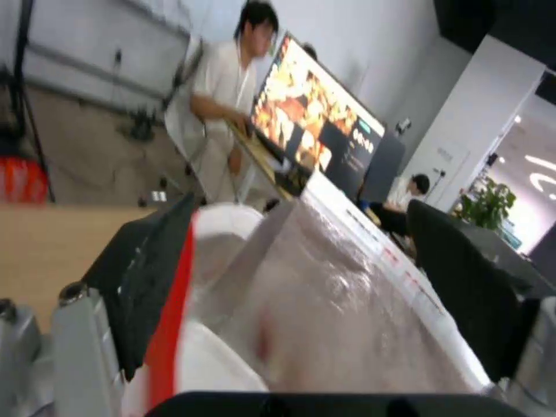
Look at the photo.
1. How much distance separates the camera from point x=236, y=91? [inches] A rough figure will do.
74 in
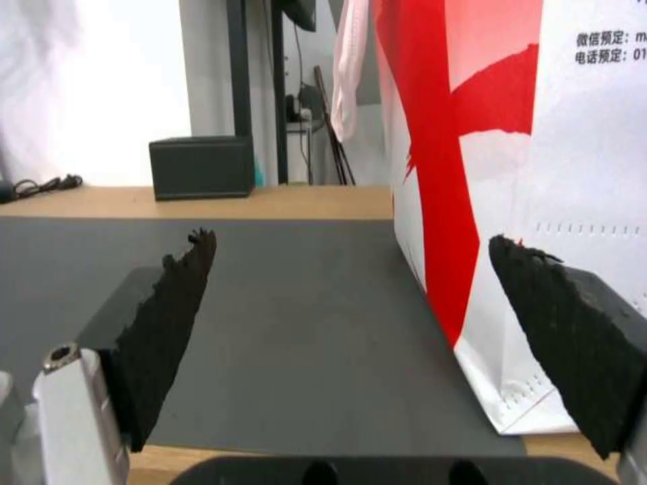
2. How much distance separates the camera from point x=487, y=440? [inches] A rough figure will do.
9 in
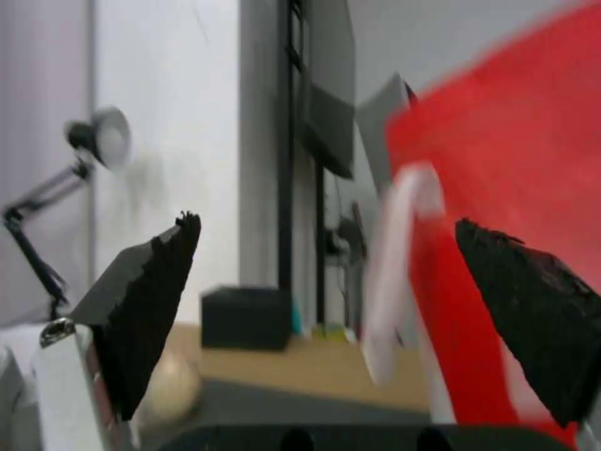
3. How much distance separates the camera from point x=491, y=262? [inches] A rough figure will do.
4 in
